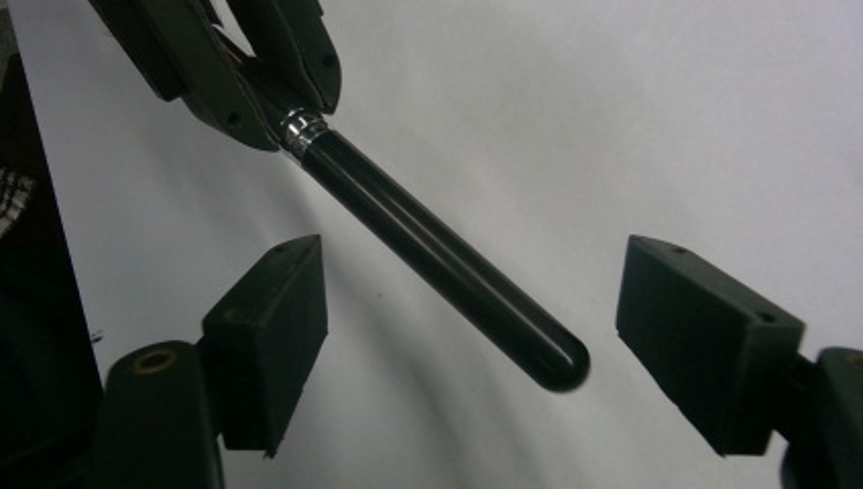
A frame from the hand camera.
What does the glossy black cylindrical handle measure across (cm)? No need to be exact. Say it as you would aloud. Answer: one centimetre
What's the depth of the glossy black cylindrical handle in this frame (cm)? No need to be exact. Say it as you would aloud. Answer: nine centimetres
